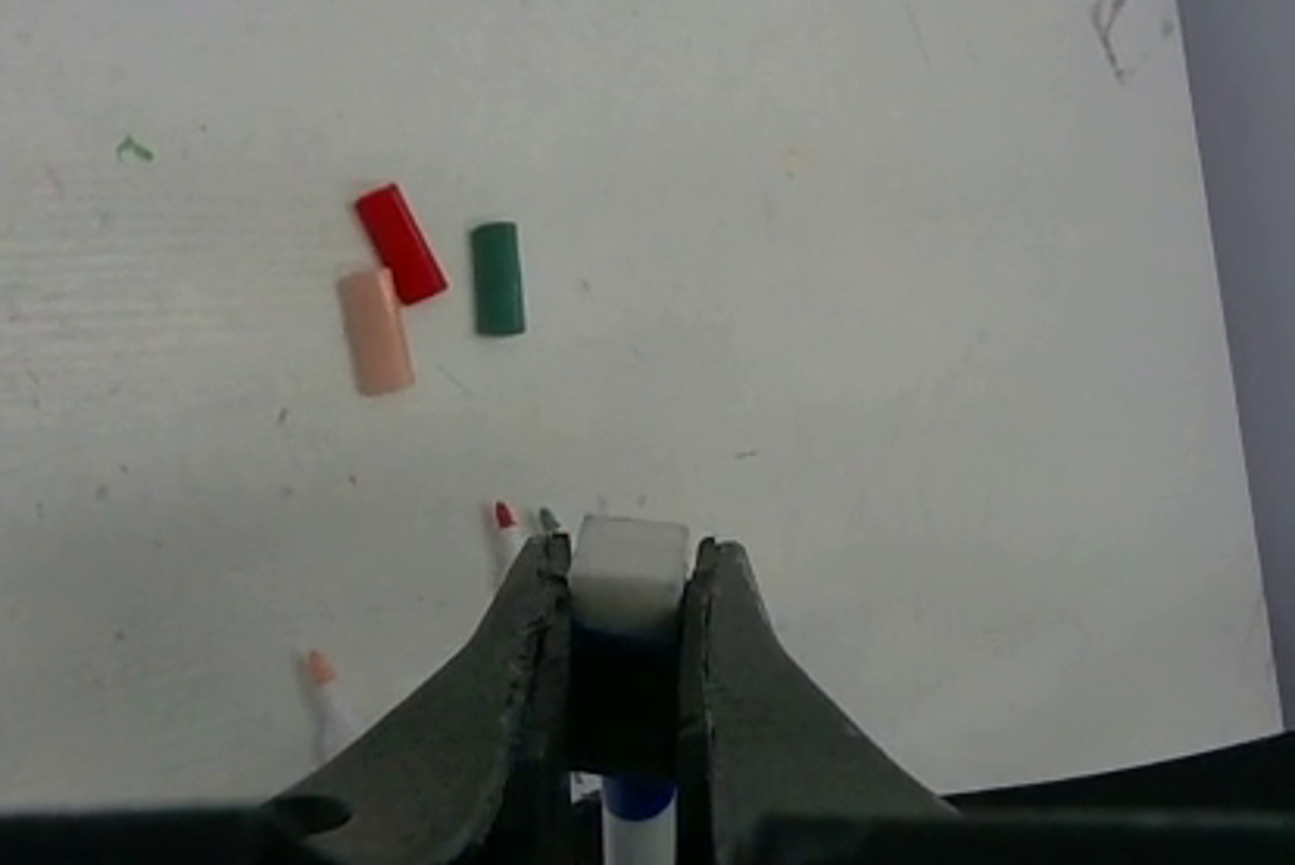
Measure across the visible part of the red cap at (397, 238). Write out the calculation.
Real size: about 3.0 cm
Endpoints: (374, 191), (427, 297)
Size in the image = sqrt((427 - 374)^2 + (297 - 191)^2) = 119 px
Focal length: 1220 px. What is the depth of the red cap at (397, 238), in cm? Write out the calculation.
Distance = focal length * real size / size in the image = 1220 * 3.0 / 119 = 30.8 cm
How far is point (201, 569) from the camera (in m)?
0.275
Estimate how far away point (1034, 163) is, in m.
0.555
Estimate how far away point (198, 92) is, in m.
0.286
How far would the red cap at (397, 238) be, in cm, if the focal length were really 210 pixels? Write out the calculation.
Distance = focal length * real size / size in the image = 210 * 3.0 / 119 = 5.3 cm
